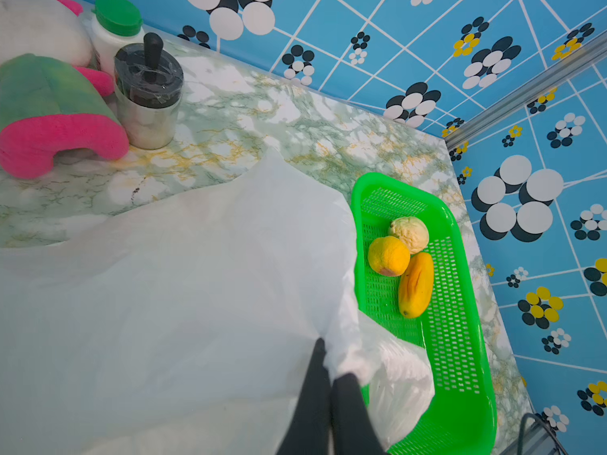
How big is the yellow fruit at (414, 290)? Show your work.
Real size ≈ 12.1 cm
Edges: (408, 318), (424, 252)
Size in the image = sqrt((424 - 408)^2 + (318 - 252)^2) = 68 px
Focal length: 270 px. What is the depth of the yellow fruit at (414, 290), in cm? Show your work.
Depth = focal length * real size / size in the image = 270 * 12.1 / 68 = 48.0 cm
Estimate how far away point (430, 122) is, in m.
0.806
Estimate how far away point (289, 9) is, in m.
0.462
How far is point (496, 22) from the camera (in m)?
0.542
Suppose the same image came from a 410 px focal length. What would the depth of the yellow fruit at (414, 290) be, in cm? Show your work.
Depth = focal length * real size / size in the image = 410 * 12.1 / 68 = 73.0 cm
